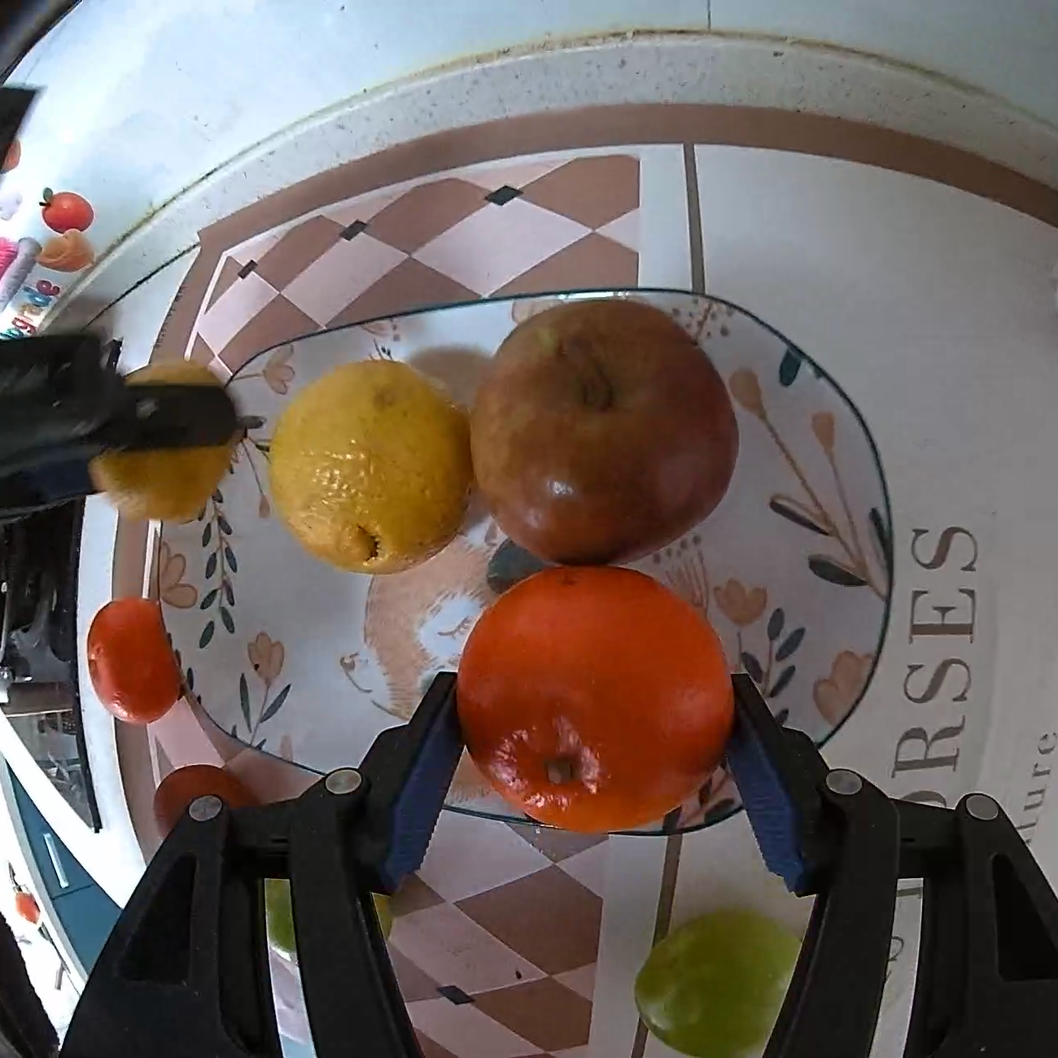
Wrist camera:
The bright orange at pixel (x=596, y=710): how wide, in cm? 5.8 cm
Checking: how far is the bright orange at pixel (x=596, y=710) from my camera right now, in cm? 9.1 cm
